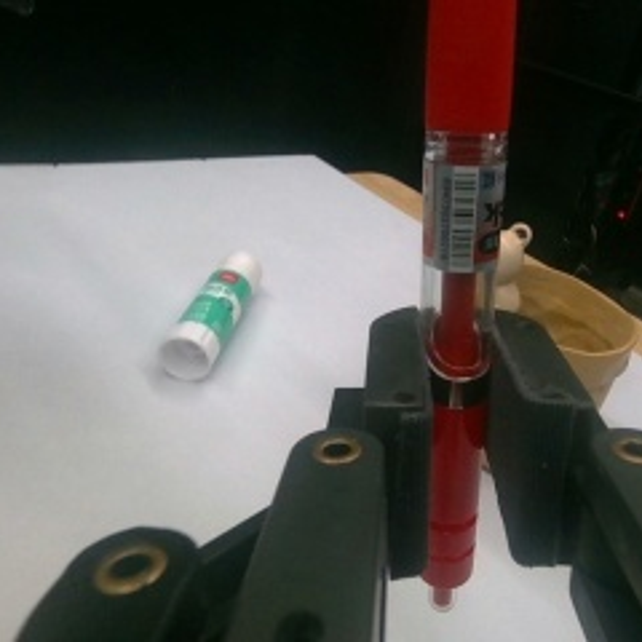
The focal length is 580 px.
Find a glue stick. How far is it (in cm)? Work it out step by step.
Pixel: (196, 341)
Edge pixels: (192, 303), (230, 328)
Size in the image = sqrt((230 - 192)**2 + (328 - 303)**2) = 45 px
Physical size ~ 2.2 cm
Distance = focal length * physical size / size in the image = 580 * 2.2 / 45 = 28.4 cm
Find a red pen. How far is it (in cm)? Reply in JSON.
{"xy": [464, 250], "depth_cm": 7.4}
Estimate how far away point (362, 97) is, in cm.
142.9
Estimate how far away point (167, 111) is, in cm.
116.1
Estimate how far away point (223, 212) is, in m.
0.449
